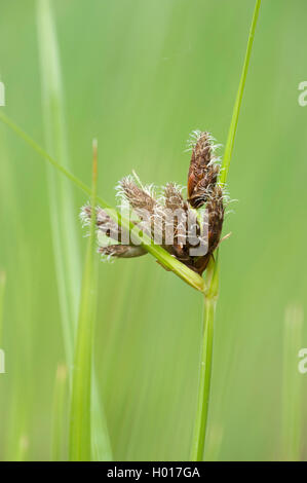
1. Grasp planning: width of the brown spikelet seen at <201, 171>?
Approximately 0.006 m
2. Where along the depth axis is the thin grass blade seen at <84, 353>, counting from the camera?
Approximately 0.159 m
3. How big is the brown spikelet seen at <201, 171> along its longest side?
Approximately 0.017 m
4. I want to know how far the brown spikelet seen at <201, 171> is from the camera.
Approximately 0.177 m
